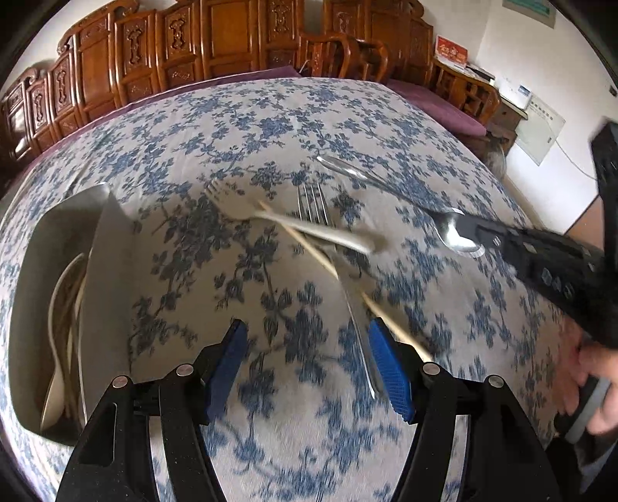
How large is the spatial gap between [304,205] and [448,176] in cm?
21.8

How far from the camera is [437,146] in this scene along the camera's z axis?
32.2cm

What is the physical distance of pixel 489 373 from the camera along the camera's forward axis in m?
0.140

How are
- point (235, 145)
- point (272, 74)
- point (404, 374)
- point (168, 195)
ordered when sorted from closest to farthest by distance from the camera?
1. point (404, 374)
2. point (168, 195)
3. point (235, 145)
4. point (272, 74)

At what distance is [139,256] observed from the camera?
0.170m

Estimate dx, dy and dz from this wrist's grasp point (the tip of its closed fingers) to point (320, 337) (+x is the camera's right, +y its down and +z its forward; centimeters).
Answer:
(0.8, 1.5, 2.2)

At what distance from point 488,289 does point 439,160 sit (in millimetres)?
214

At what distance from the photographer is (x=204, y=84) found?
0.716 meters

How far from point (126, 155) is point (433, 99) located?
3.874ft

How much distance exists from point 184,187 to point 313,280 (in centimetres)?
16.6

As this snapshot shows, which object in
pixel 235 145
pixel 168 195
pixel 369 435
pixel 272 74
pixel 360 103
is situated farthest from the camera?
pixel 272 74

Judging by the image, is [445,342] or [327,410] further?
[445,342]

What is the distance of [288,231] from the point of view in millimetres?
196

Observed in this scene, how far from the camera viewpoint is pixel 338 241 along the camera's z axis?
0.621ft

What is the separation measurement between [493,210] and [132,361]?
43.0 cm

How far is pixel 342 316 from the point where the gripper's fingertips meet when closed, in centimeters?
3.9

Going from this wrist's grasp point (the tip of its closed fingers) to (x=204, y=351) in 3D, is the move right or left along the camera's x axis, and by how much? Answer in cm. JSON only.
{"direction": "left", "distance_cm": 4.4}

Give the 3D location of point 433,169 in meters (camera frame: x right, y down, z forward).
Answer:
(0.172, -0.129, 0.277)

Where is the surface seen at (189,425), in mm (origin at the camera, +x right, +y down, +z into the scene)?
(-34, 46, 50)

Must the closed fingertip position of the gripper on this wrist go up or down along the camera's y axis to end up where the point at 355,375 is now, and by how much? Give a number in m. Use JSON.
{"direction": "down", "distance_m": 0.038}

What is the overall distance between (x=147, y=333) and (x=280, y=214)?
0.488 ft

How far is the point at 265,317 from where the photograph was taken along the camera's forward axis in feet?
0.513

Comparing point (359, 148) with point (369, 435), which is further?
point (359, 148)

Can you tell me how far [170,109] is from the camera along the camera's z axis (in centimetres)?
33.8

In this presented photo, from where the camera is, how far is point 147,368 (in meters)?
0.126

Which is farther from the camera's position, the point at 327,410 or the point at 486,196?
the point at 486,196

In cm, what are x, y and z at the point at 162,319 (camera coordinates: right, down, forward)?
(-10.6, 4.1, 14.6)
